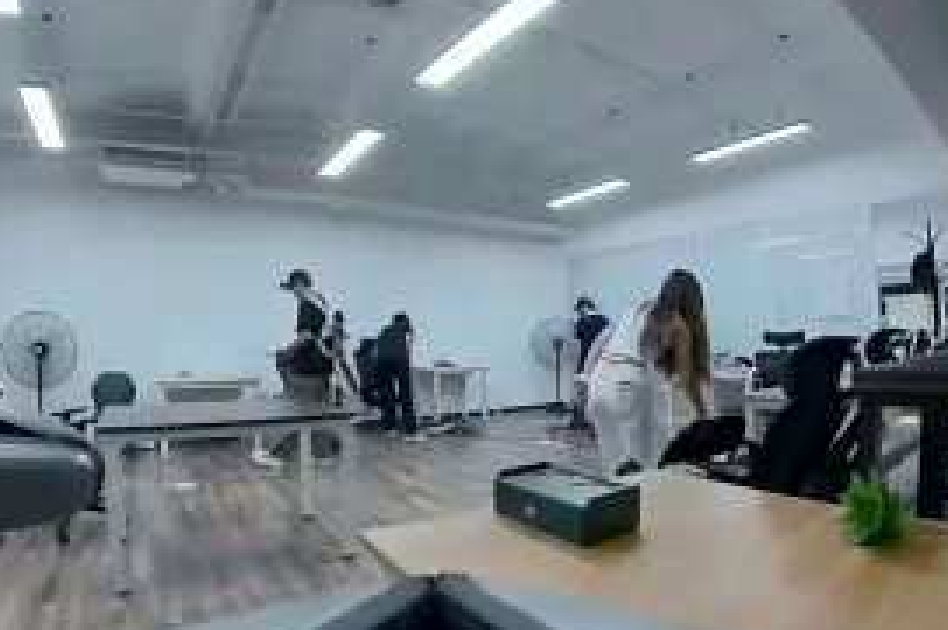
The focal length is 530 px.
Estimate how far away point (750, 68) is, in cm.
460.4
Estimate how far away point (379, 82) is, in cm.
489.3
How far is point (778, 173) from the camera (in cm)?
523.1
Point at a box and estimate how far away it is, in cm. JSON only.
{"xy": [568, 509], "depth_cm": 85.2}
